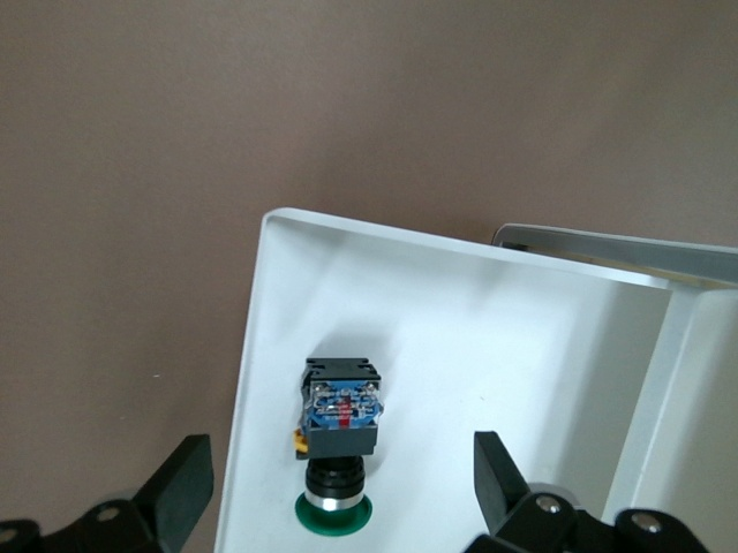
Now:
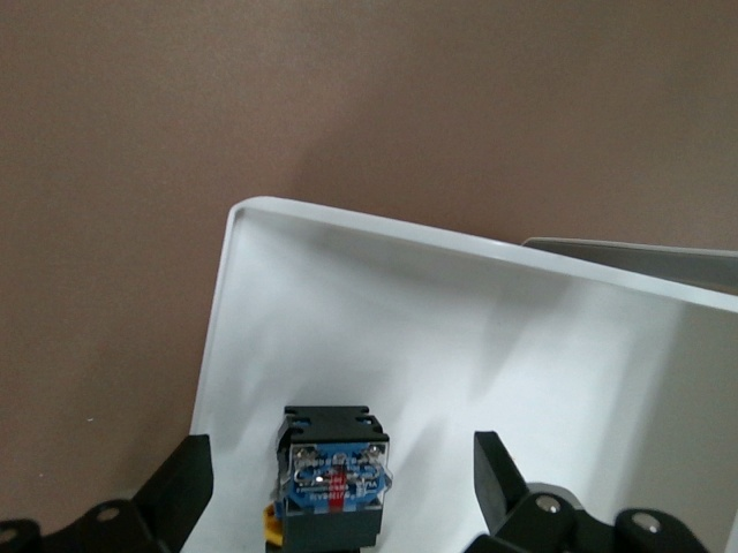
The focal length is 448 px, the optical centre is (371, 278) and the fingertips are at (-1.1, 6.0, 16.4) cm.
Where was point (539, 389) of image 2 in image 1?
[504, 341]
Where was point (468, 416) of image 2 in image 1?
[449, 359]
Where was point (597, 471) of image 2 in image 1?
[555, 401]
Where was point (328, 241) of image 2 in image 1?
[342, 240]
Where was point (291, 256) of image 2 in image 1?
[313, 251]
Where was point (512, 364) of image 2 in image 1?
[485, 323]
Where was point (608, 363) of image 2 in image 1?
[562, 322]
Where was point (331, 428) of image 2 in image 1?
[339, 371]
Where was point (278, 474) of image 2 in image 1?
[303, 403]
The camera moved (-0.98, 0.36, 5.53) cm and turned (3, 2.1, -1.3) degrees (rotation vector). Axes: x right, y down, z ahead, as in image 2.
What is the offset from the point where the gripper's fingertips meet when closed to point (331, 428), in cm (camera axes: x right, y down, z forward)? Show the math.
Same point in image 1: (339, 371)
Lens distortion: small
With the camera's turn undone = (339, 371) rotated by (-3, -2.1, 1.3) degrees = (320, 395)
Disparity in y = 395 − 428 = -33 px
Pixels from centre = 395 − 278 = 117 px
Depth = (focal length × move down − pixels from centre × move ahead) / disparity = (448 × 0.36 − 117 × 5.53) / (-33) = (161.28 − 647.01) / (-33) = -485.73 / (-33) = 14.7 cm
Right of the camera = (x − centre x) × depth / focal length = (331 − 371) × 14.7 / 448 = -1.3 cm
Down from the camera = (y − centre y) × depth / focal length = (428 − 278) × 14.7 / 448 = 4.9 cm
From the fingertips = (right, down, depth) − fingertips = (-1.3, 4.9, 14.7) − (-1.1, 6.0, 16.4) = (-0.2, -1.1, -1.7) cm
Between the fingers? maybe
